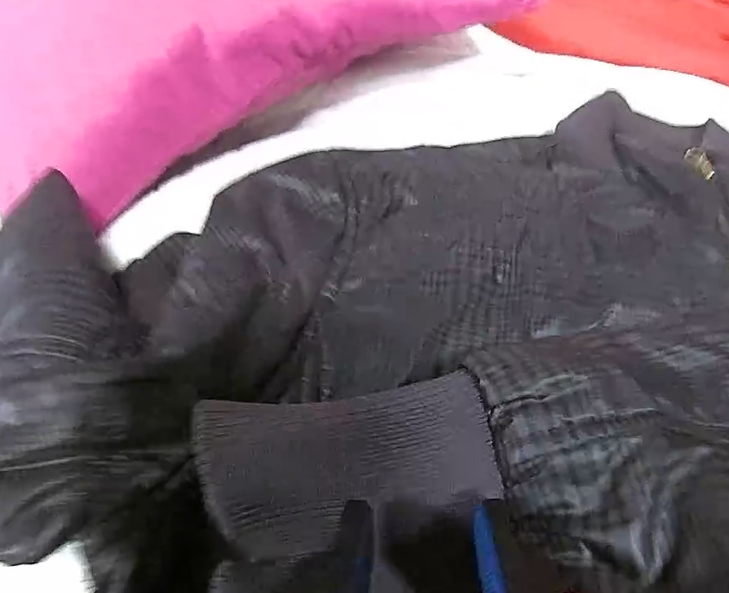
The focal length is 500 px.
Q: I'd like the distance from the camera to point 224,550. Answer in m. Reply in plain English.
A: Point 224,550 has a depth from the camera of 0.12 meters.
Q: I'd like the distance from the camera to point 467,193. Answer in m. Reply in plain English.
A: Point 467,193 has a depth from the camera of 0.23 meters.
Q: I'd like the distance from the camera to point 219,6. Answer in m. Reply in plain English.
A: Point 219,6 has a depth from the camera of 0.25 meters.
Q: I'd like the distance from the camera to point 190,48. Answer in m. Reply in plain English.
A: Point 190,48 has a depth from the camera of 0.25 meters.
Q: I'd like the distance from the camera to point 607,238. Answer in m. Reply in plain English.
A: Point 607,238 has a depth from the camera of 0.20 meters.
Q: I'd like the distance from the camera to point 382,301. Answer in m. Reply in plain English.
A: Point 382,301 has a depth from the camera of 0.18 meters.
